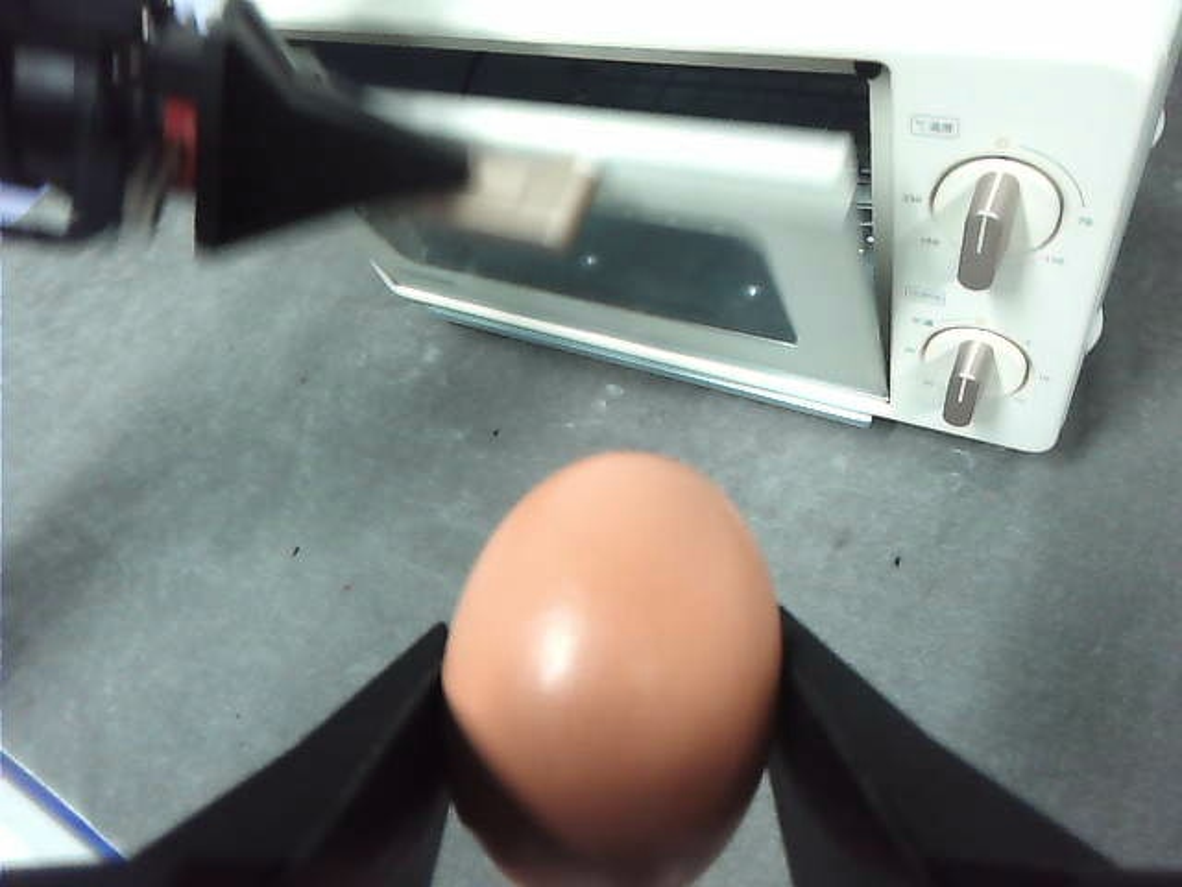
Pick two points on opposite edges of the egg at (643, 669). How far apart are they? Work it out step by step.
True size: about 3.9 cm
Opposite edges: (444, 669), (780, 669)
Size in the image = 780 - 444 = 336 px
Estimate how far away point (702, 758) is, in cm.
8.8
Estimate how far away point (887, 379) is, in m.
0.347
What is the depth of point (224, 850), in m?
0.068
